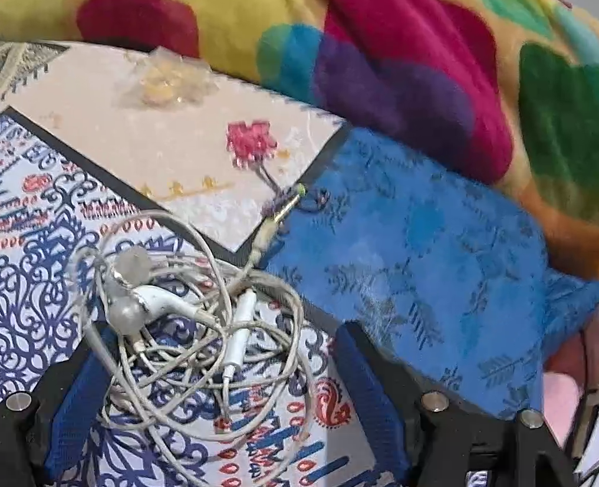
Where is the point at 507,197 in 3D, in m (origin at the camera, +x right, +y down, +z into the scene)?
(0.139, -0.029, 0.211)

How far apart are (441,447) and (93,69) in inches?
10.56

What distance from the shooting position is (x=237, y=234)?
142 millimetres

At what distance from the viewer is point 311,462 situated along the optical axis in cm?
10.1

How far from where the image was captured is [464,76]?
206mm

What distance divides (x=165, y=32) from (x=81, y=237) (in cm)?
20.5

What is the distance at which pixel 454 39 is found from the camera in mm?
214

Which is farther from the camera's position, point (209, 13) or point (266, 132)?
point (209, 13)

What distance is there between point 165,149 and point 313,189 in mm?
73

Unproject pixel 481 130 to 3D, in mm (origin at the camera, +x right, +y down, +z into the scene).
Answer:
(119, -69, 203)

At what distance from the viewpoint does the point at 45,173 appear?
0.476 ft

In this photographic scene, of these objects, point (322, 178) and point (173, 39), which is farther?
point (173, 39)

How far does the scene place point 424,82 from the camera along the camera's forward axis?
0.208m

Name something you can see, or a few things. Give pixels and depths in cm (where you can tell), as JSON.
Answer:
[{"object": "heaped colourful blanket", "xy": [351, 23], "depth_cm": 22.6}, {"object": "clear crumpled wrapper", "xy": [163, 79]}]

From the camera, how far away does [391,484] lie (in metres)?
0.100

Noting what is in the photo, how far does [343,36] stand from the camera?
23.0cm

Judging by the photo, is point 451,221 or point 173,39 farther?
point 173,39

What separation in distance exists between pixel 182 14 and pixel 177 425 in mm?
284
